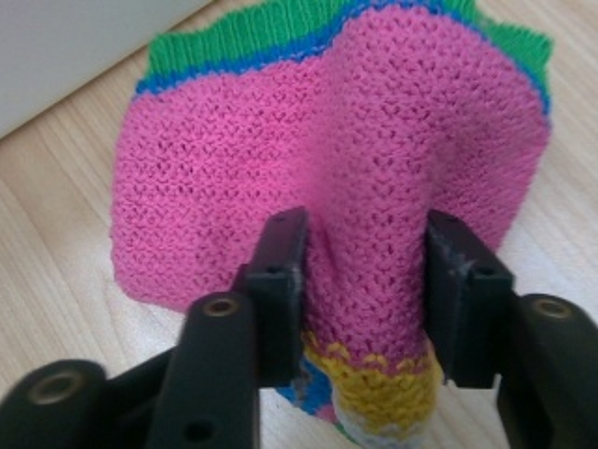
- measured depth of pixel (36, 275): 15cm.
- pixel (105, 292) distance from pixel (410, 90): 12cm.
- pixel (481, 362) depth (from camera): 7cm.
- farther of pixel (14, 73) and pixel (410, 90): Pixel (14, 73).
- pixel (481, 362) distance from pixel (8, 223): 16cm.
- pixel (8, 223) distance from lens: 15cm.
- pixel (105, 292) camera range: 15cm.
